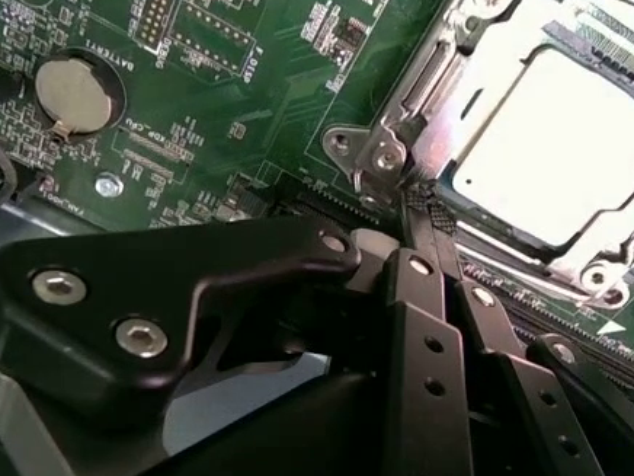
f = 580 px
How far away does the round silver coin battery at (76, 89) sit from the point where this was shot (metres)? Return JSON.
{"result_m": 0.154}
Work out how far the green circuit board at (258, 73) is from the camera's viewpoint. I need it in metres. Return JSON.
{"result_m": 0.150}
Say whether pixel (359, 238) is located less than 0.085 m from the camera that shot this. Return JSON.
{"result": false}
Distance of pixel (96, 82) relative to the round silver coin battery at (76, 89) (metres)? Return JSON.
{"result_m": 0.006}
